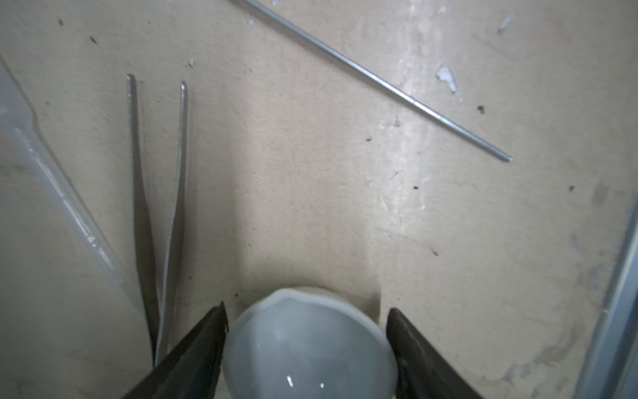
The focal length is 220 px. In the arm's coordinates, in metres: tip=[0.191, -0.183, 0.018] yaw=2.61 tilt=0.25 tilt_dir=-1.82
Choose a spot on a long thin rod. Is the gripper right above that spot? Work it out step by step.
Long thin rod: at (503, 155)
Going straight down, the gripper lands at: (304, 321)
Offset right in the image ≈ 0.077 m
Offset up in the image ≈ 0.064 m
Image right, in the arm's axes = (cos(yaw), sin(yaw)) = (cos(2.61), sin(2.61)) = (-0.862, 0.507)
Image up, in the arm's axes = (-sin(yaw), cos(yaw)) = (-0.507, -0.862)
Move = offset right × image right + offset up × image up = 0.077 × (-0.862, 0.507) + 0.064 × (-0.507, -0.862) = (-0.099, -0.016) m
Goal = tip + move = (0.191, -0.183) + (-0.099, -0.016) = (0.092, -0.199) m
Length of the move = √((-0.099)² + (-0.016)²) = 0.100 m
Lined up (within 0.02 m)? 0.100 ≥ 0.02, so no
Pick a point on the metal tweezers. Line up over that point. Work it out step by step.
Metal tweezers: at (158, 306)
Going straight down, the gripper lands at: (304, 321)
Offset right in the image ≈ -0.070 m
Offset up in the image ≈ -0.003 m
Image right, in the arm's axes = (cos(yaw), sin(yaw)) = (cos(2.61), sin(2.61)) = (-0.862, 0.507)
Image up, in the arm's axes = (-sin(yaw), cos(yaw)) = (-0.507, -0.862)
Move = offset right × image right + offset up × image up = -0.070 × (-0.862, 0.507) + (-0.003) × (-0.507, -0.862) = (0.062, -0.033) m
Goal = tip + move = (0.191, -0.183) + (0.062, -0.033) = (0.253, -0.216) m
Length of the move = √(0.062² + (-0.033)²) = 0.070 m
Lined up already (within 0.02 m)? 0.070 ≥ 0.02, so no
